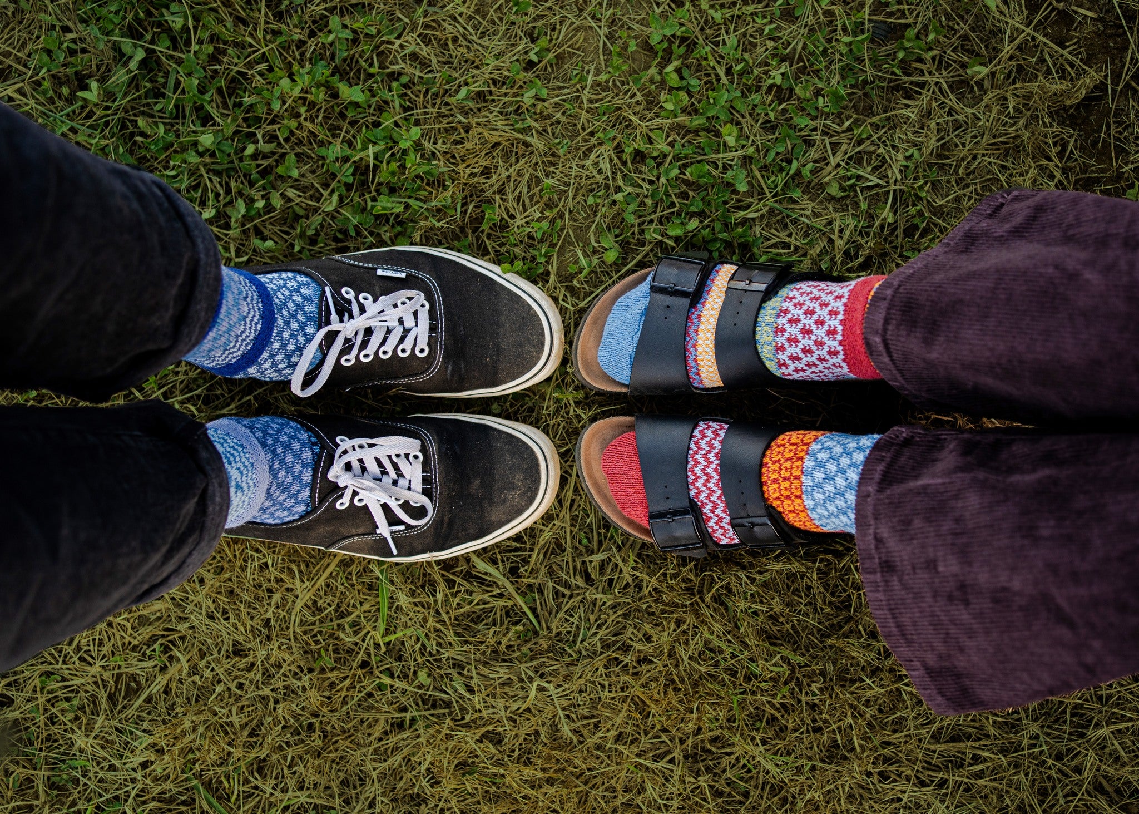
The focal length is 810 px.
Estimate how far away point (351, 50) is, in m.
0.664
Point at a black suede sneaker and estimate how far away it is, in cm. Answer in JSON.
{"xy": [419, 484], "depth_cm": 63.9}
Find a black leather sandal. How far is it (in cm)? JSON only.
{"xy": [673, 486], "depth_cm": 60.9}
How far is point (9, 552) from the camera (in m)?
0.364
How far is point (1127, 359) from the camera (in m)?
0.389
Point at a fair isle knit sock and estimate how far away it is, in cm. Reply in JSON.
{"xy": [779, 332], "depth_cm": 57.5}
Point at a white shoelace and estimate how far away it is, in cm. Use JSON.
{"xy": [358, 327], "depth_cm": 62.2}
